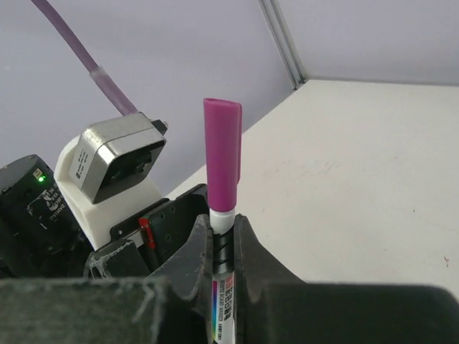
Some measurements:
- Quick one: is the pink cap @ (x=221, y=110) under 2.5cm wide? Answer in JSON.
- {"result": true}
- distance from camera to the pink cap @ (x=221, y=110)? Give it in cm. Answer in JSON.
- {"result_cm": 10.0}
